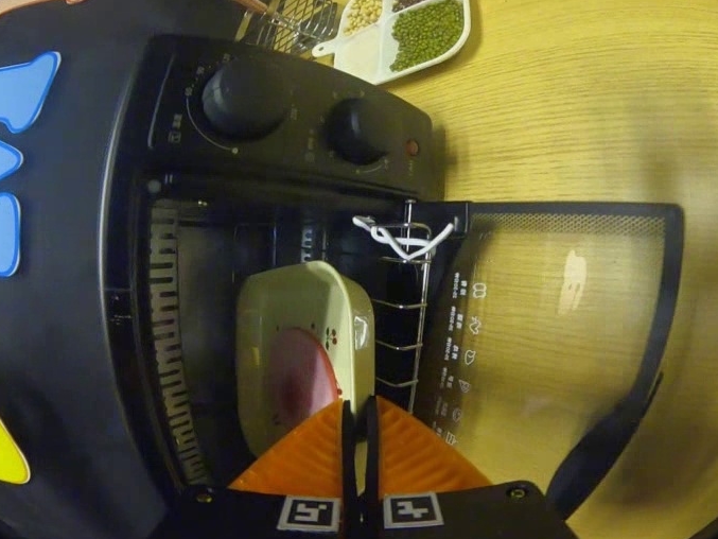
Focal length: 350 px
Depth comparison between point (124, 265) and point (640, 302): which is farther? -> Point (640, 302)
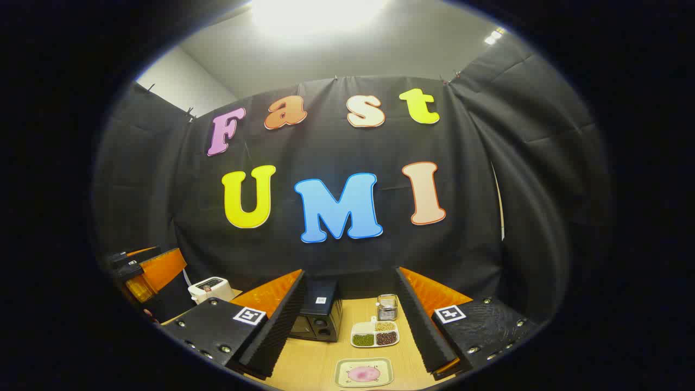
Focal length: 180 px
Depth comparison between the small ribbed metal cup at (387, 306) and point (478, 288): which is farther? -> Point (478, 288)
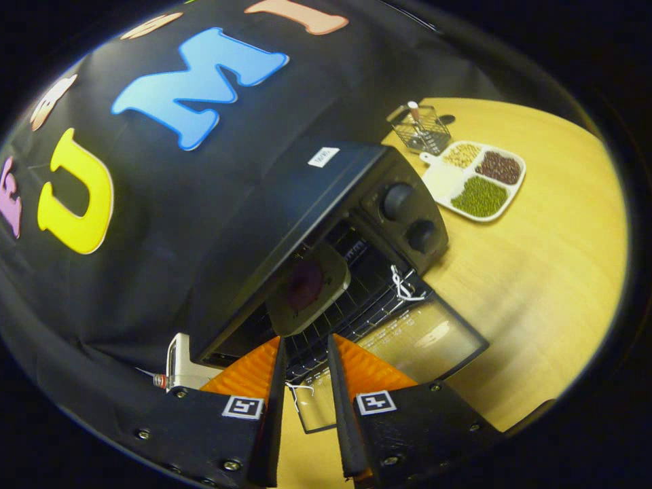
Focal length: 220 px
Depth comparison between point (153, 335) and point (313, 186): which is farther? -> Point (153, 335)
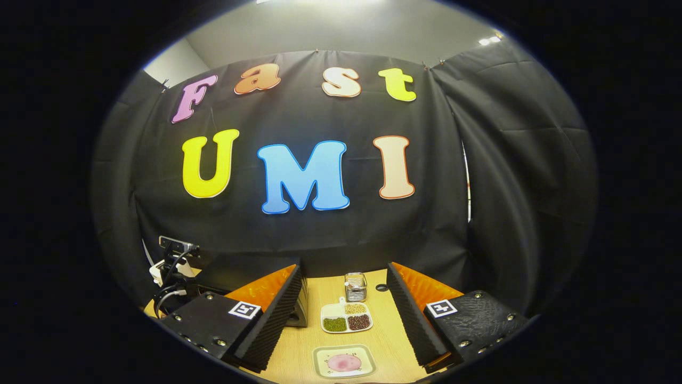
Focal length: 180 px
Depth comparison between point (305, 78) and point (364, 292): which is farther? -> Point (305, 78)
